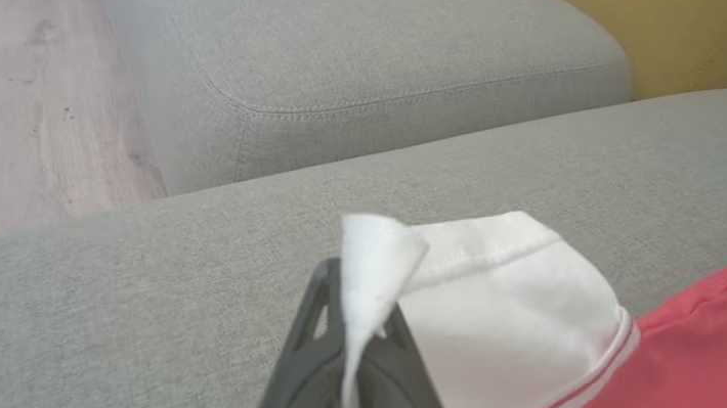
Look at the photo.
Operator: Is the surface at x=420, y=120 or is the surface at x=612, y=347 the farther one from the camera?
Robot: the surface at x=420, y=120
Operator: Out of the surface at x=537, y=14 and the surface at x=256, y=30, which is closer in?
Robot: the surface at x=256, y=30
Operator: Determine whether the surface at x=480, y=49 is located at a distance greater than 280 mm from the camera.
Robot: yes
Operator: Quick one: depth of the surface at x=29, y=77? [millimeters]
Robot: roughly 1017 mm
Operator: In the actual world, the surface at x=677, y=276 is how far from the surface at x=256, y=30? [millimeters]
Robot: roughly 418 mm
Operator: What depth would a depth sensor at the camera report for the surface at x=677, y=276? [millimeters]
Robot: roughly 267 mm
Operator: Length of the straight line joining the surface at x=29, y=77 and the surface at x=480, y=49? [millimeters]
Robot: roughly 952 mm
